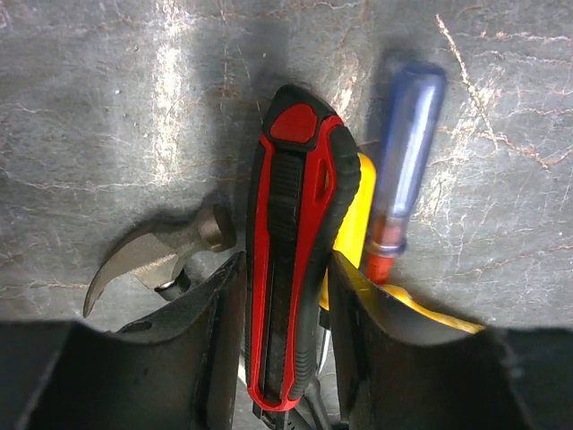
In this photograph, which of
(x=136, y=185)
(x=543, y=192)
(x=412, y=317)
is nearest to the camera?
(x=412, y=317)

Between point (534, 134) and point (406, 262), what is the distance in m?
0.085

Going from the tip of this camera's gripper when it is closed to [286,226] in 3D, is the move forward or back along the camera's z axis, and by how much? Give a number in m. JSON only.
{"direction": "back", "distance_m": 0.020}

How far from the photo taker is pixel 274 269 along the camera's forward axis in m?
0.139

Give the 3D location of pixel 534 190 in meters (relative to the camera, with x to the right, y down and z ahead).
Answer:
(0.121, -0.013, 0.173)

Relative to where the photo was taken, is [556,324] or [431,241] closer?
[431,241]

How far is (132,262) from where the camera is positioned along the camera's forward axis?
149mm

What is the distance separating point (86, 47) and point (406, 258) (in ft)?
0.554

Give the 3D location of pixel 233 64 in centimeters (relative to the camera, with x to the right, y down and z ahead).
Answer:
(-2.1, -5.4, 12.5)

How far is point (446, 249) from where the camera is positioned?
0.188 m

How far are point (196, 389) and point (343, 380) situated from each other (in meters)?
0.048

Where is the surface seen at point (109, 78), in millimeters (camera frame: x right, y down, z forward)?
(-64, -49, 123)

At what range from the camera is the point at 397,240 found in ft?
0.560

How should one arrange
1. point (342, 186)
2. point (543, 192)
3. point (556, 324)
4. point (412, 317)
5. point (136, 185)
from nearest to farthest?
point (412, 317), point (342, 186), point (136, 185), point (543, 192), point (556, 324)

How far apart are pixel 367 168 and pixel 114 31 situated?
0.332 feet

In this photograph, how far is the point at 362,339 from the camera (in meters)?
0.075

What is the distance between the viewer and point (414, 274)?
7.72 inches

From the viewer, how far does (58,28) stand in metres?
0.113

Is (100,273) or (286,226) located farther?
(100,273)

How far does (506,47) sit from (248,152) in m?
0.108

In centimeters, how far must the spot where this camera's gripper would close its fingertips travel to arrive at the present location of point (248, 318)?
3.1

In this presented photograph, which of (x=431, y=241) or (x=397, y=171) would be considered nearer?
(x=397, y=171)

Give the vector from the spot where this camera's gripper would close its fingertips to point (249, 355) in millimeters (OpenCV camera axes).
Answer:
(-18, 45, 12)

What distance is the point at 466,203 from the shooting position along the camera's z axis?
17.3 centimetres

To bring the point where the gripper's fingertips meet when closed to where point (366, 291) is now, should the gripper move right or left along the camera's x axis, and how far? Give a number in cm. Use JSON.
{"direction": "right", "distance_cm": 2.3}

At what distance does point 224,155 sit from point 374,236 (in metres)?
0.080

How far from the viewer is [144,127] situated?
134 millimetres
